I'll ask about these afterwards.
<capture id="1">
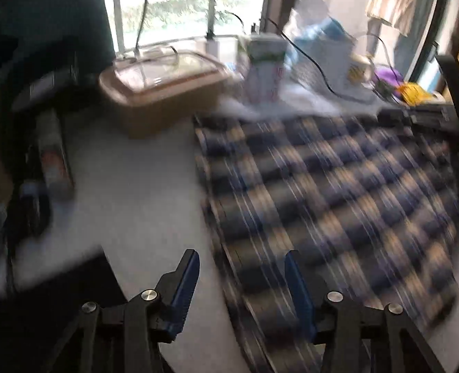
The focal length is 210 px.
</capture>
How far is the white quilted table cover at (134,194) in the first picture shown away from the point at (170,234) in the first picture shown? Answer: The distance is about 5.7 cm.
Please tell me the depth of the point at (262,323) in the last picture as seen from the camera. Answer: About 11.7 cm from the camera.
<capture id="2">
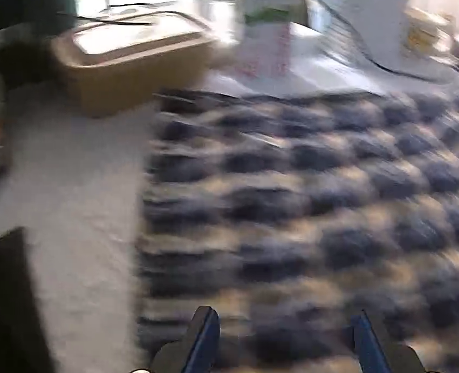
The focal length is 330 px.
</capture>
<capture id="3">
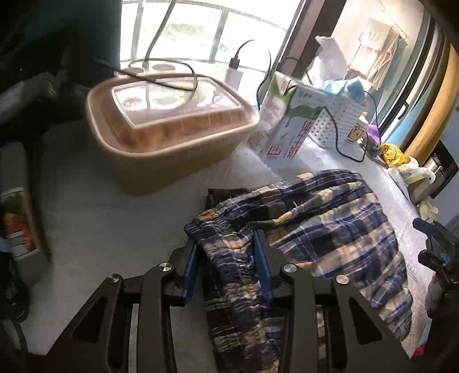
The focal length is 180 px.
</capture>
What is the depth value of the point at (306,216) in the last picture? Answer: Estimated at 13.5 cm.
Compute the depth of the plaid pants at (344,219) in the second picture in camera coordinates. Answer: That's 18.3 cm.
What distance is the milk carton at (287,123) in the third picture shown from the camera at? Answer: Around 18.4 cm.
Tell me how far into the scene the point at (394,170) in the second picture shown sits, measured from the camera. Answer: It's roughly 21.3 cm from the lens.
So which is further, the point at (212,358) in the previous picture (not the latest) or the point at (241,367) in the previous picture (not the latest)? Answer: The point at (241,367) in the previous picture (not the latest) is farther.
